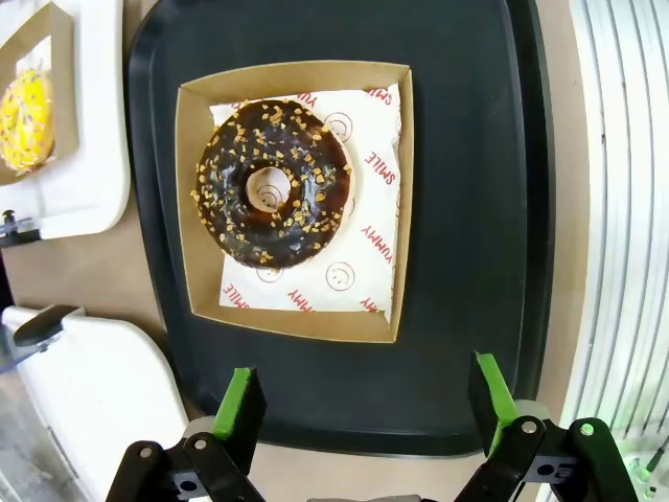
- the surface at [452, 331] to the donut near [273, 183] dist: 14.0 centimetres
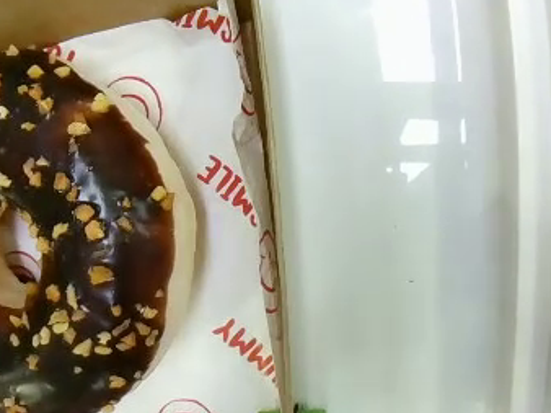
- the white display tray near [429, 199] to the surface at [414, 257] dist: 1.5 centimetres
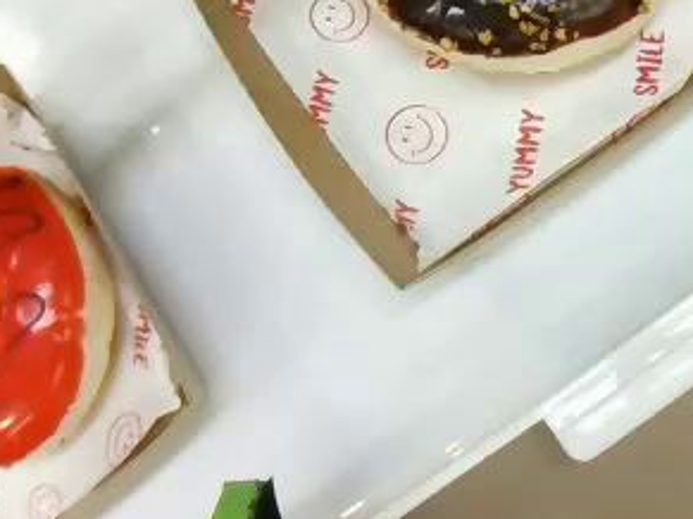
- the surface at [134, 1] to the shallow brown cardboard box near [267, 77] dist: 7.3 centimetres
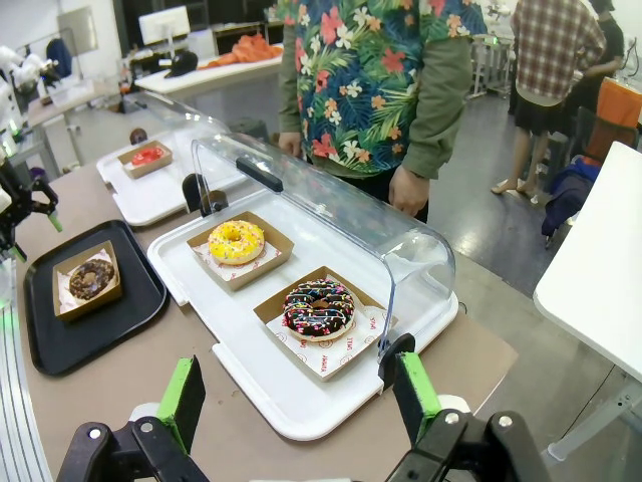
- the red donut near [146, 155] to the surface at [215, 44] dist: 409.8 centimetres
